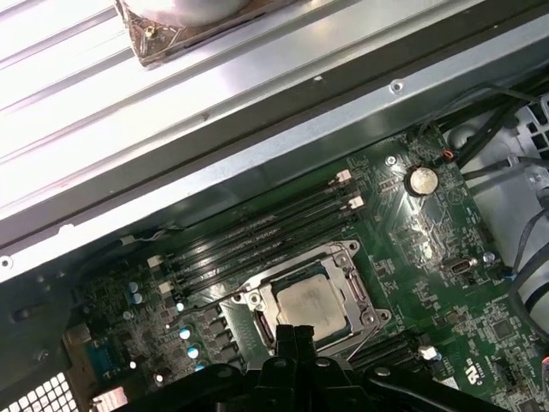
Tell me how far into the scene the cpu @ (308,300) sits, measured from the camera. Answer: 24.4 centimetres
If I'm looking through this camera, how far away is the point at (77,375)? Answer: 22.8 centimetres
Please verify whether the lens is less than 33 centimetres from the point at (394,153). Answer yes or no. Answer: yes
Is the point at (121,158) less than 50 centimetres away from where the picture was taken? Answer yes or no. Answer: yes
What depth does the camera see the point at (71,89) at? Answer: 29.1 centimetres
How far is the point at (108,318) from the cpu @ (308,300)? Answer: 15.2 centimetres
